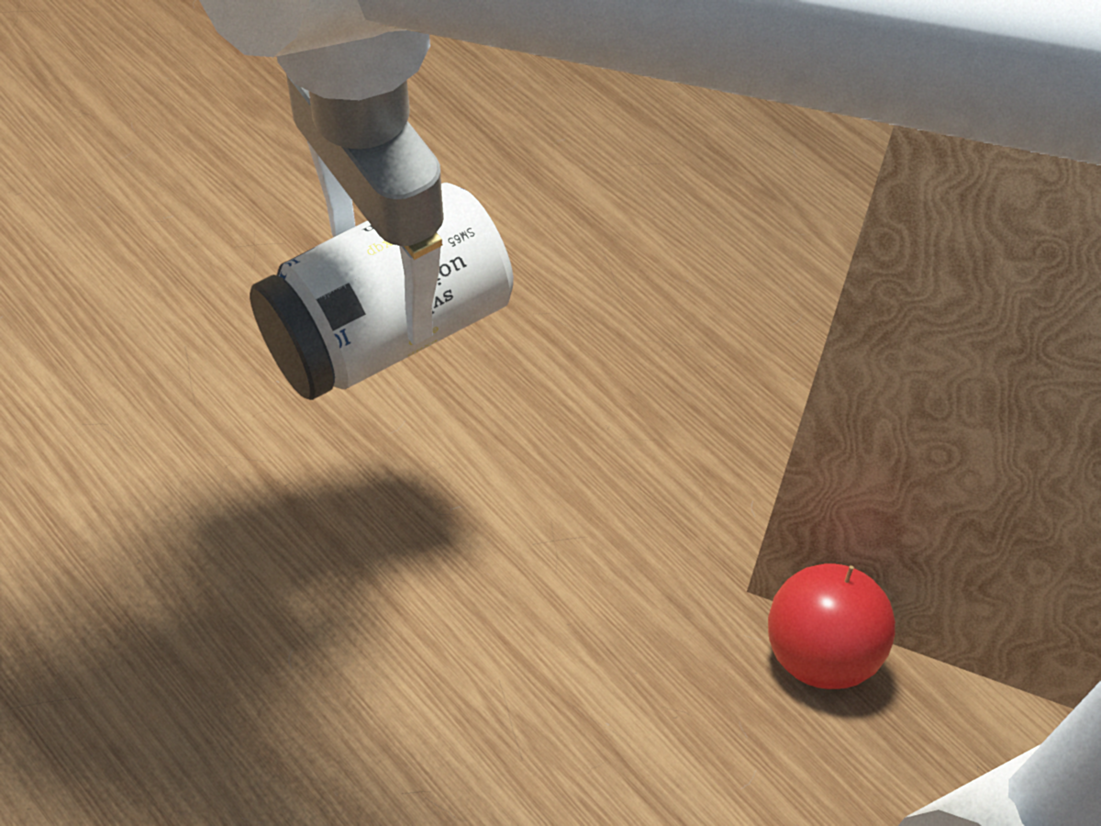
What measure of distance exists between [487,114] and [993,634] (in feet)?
2.08

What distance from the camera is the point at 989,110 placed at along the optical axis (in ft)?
2.94

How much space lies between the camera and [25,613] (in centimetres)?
131.6

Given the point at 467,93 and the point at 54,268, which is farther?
the point at 467,93

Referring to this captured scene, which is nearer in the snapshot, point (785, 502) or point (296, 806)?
point (296, 806)

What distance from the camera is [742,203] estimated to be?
6.001 feet

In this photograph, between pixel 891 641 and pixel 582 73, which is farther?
pixel 582 73

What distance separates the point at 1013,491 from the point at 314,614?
0.39 m

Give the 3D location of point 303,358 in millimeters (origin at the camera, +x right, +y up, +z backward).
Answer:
(-126, 28, -1282)

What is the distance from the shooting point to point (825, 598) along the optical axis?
136.2 cm

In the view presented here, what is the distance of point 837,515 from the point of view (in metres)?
1.41

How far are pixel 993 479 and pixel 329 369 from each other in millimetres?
366

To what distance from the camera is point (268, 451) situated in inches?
57.96

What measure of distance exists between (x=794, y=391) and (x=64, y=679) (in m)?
0.56

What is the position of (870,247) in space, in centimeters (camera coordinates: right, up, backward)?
(16.7, 8.7, -131.9)

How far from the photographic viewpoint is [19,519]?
137.6cm

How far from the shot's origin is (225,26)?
3.616 ft

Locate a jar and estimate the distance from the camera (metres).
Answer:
[361, 298], 1.287 metres
